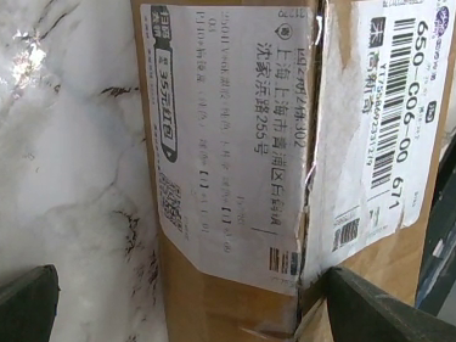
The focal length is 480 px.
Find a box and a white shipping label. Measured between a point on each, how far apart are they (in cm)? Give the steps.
Box: pixel (296, 38), depth: about 10.4 cm
White shipping label: pixel (225, 66), depth: about 11.7 cm
Difference across the image: about 1.5 cm
Depth difference = 11.7 - 10.4 = 1.3 cm
Total distance = sqrt(difference across the image^2 + depth difference^2) = sqrt(1.5^2 + 1.3^2) = 2.0 cm
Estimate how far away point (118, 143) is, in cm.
15.9
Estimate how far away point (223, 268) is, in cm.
14.4
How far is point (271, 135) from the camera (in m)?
0.117
